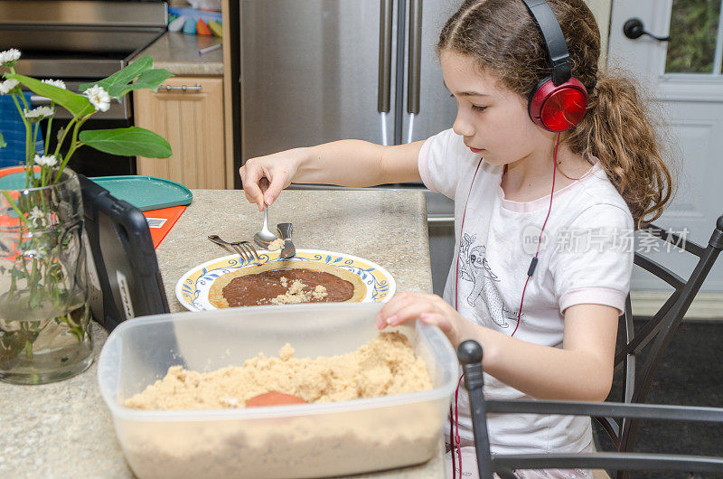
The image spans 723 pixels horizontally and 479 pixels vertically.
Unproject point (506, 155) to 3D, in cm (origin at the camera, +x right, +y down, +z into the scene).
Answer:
(22, -13, 105)

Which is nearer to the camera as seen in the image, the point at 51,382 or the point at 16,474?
the point at 16,474

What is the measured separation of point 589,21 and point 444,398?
72 centimetres

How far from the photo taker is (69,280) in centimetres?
78

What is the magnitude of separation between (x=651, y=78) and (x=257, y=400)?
2.39 m

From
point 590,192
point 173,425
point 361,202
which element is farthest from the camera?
point 361,202

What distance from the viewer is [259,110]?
251 cm

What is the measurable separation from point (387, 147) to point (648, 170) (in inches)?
21.6

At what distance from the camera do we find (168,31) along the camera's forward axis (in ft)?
10.0

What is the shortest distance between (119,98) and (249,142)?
1.78 metres

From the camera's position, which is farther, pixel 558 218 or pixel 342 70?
pixel 342 70

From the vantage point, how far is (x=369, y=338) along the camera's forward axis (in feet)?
2.47

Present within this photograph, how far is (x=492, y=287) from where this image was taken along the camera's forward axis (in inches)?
45.0

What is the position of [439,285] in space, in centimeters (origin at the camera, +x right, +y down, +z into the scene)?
(29, 17, 254)

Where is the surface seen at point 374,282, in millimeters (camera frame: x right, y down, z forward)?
(20, 65, 1043)

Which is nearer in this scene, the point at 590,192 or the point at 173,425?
the point at 173,425

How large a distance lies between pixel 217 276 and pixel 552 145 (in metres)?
0.57

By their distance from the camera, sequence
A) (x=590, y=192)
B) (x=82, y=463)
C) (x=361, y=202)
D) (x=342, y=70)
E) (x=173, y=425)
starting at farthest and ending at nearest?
(x=342, y=70)
(x=361, y=202)
(x=590, y=192)
(x=82, y=463)
(x=173, y=425)

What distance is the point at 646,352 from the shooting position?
239 centimetres

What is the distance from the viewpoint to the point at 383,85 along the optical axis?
7.86 ft

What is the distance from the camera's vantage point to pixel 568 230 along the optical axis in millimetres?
1039

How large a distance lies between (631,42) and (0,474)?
8.29 feet

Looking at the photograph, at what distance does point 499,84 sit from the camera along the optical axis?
39.6 inches
